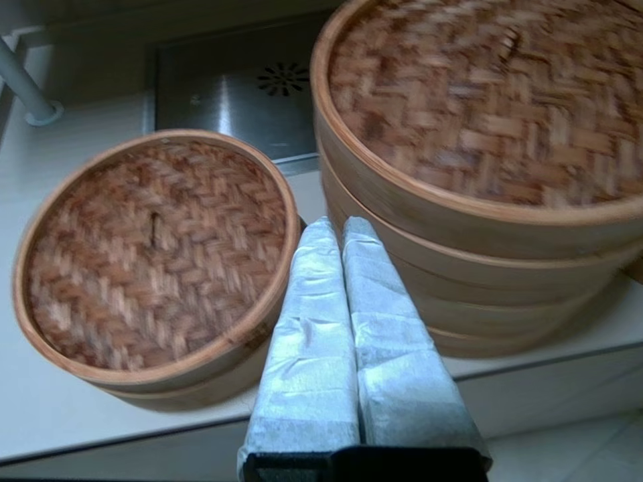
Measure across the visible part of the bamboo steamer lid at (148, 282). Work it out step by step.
Real size ~ 26.0 cm
Endpoints: (117, 393), (191, 131)
Apparent size = sqrt((191 - 117)**2 + (393 - 131)**2) = 272 px
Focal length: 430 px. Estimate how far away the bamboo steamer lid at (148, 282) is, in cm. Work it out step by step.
Distance from the camera = focal length * real size / apparent size = 430 * 26.0 / 272 = 41.1 cm
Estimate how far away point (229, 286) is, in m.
0.375
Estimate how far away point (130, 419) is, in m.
0.400
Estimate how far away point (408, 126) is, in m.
0.289
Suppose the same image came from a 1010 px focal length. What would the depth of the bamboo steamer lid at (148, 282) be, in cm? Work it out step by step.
Distance from the camera = focal length * real size / apparent size = 1010 * 26.0 / 272 = 96.5 cm
